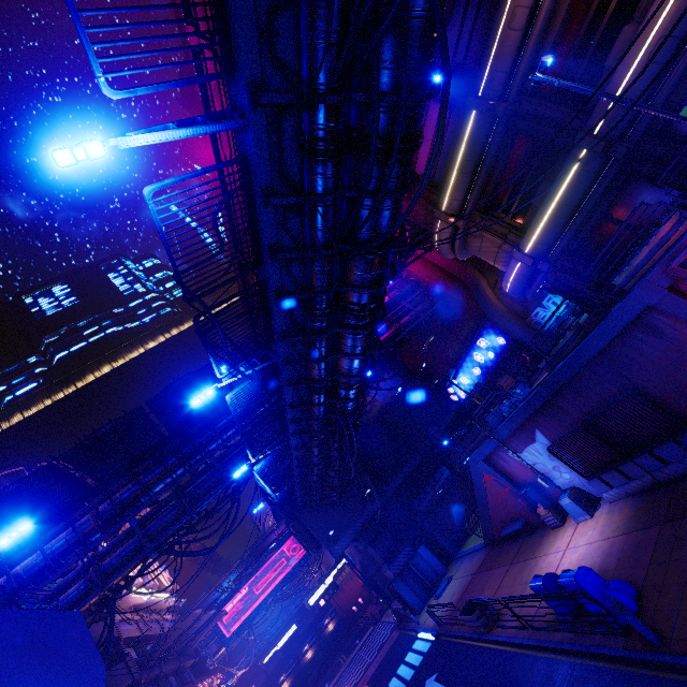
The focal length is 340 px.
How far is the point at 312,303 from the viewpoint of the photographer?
1090 centimetres

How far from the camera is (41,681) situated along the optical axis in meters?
11.1

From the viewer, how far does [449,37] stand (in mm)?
14812

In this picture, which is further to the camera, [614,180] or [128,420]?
[128,420]

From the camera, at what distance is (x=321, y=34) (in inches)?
230

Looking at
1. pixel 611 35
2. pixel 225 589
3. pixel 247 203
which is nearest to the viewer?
pixel 247 203

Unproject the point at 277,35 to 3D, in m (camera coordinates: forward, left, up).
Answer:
(6.08, 1.17, 5.45)

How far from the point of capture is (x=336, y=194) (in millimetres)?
8008

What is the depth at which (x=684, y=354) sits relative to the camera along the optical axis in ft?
31.7

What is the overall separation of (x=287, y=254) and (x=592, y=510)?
15712mm

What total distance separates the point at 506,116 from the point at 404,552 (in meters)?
31.3

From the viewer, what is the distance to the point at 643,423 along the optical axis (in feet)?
36.3

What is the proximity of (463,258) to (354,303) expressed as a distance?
13058 mm

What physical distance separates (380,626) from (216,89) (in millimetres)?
54936

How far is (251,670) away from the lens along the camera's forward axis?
183ft

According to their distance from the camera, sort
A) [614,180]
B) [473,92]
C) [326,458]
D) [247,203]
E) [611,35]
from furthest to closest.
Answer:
[326,458], [473,92], [614,180], [611,35], [247,203]

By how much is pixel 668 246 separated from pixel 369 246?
7.68 m

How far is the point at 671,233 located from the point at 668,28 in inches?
255

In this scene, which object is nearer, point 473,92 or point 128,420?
point 473,92

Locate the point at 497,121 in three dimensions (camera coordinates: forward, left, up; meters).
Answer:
(14.41, -6.46, 9.30)

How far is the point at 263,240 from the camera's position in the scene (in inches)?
344

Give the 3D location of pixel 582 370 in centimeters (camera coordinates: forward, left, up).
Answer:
(1206, -839, -96)

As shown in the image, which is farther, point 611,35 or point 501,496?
point 501,496
